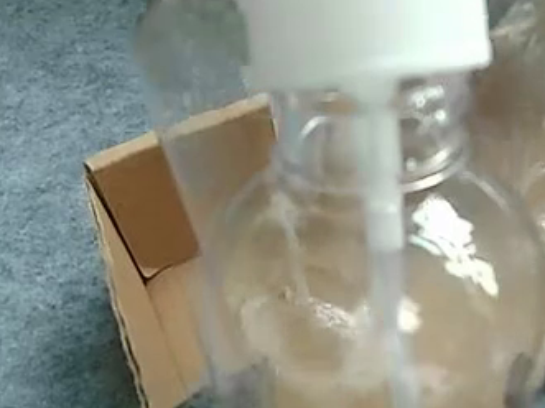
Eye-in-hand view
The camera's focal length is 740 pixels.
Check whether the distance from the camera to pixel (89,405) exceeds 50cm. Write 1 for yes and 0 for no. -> 0
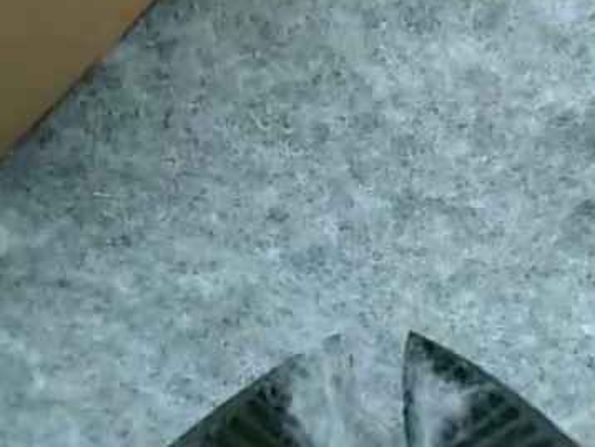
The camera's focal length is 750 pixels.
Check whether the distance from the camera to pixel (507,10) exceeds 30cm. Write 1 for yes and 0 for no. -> 0
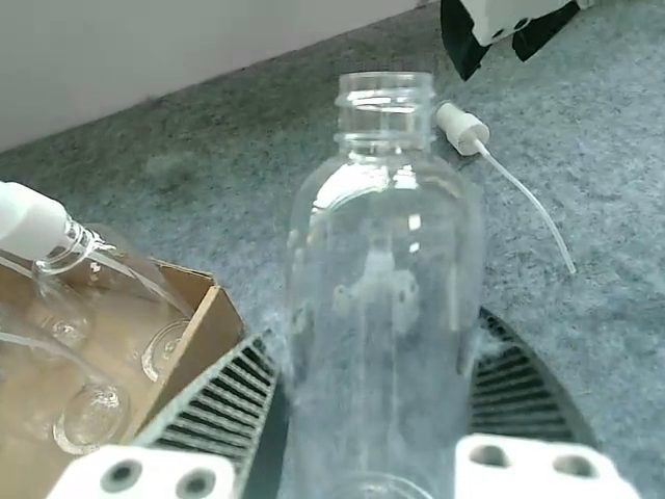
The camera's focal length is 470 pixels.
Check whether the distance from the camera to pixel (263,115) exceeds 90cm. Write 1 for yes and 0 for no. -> 0
